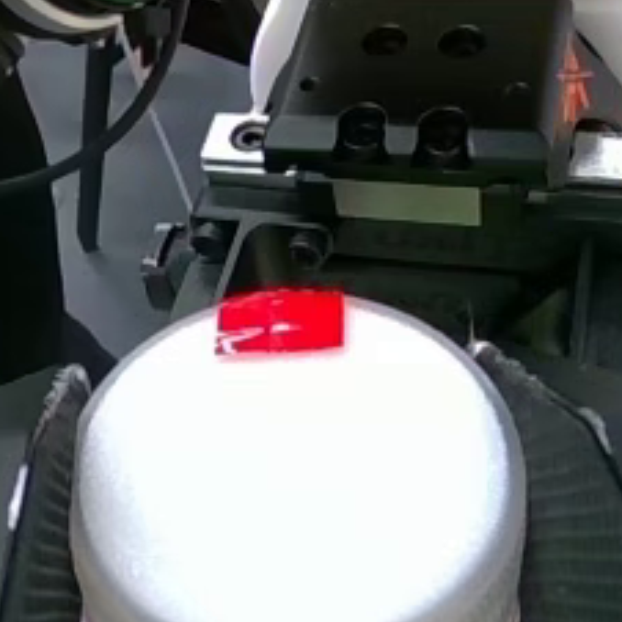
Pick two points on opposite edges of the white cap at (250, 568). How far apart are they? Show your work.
True span ≈ 3.3 cm
Endpoints: (80, 582), (519, 547)
Apparent span = sqrt((519 - 80)^2 + (582 - 547)^2) = 440 px
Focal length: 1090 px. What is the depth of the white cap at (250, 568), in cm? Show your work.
Depth = focal length * true span / apparent span = 1090 * 3.3 / 440 = 8.2 cm
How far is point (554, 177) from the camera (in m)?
0.13
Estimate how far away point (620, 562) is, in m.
0.07
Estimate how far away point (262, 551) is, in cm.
8.0
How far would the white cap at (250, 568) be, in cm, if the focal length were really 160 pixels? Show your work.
Depth = focal length * true span / apparent span = 160 * 3.3 / 440 = 1.2 cm
